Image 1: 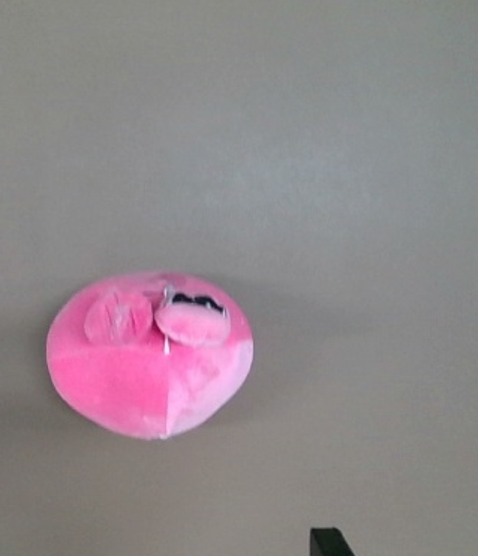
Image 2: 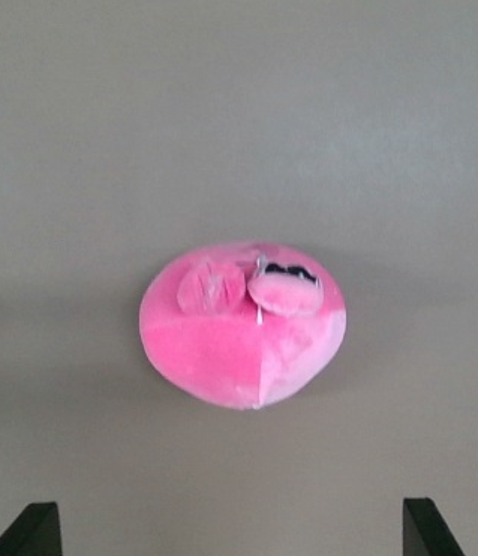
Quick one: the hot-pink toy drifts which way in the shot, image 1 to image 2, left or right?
right
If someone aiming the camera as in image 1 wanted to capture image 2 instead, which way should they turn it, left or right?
left
